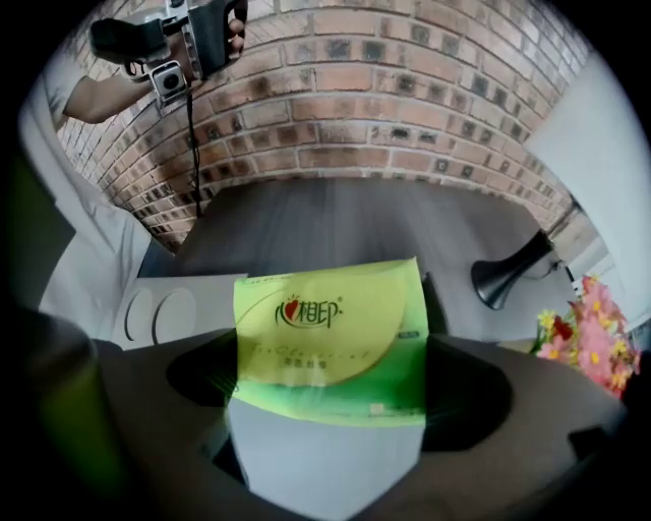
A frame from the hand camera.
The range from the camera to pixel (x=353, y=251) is 26 centimetres.
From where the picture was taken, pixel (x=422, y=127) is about 27 centimetres away.
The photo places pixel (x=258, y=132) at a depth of 30 centimetres.
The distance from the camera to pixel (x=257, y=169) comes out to 39 centimetres.
